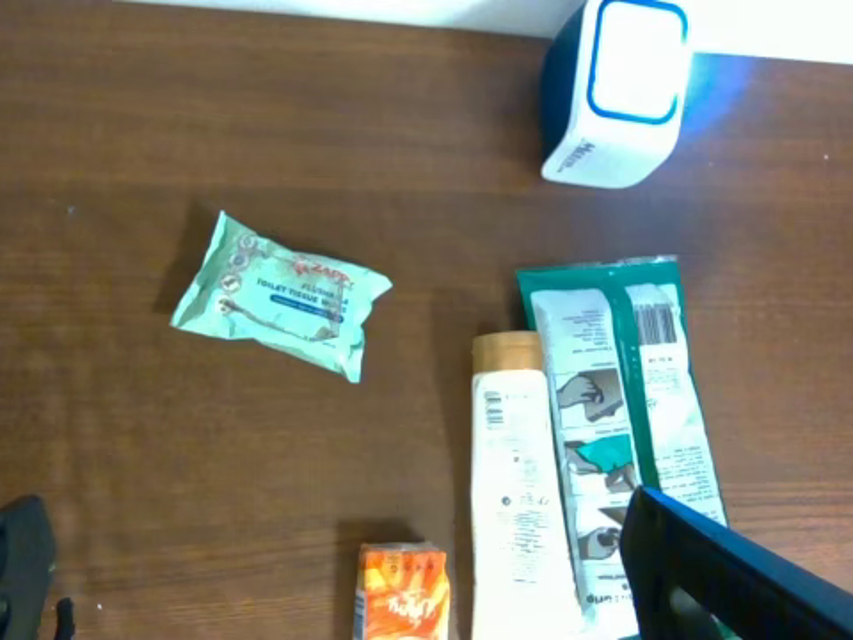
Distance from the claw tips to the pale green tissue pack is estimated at 11.0 in.
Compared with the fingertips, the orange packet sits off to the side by 1.5 in to the right.
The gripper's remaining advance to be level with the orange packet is 7.1 in.
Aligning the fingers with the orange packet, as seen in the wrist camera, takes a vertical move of 9.1 in down.
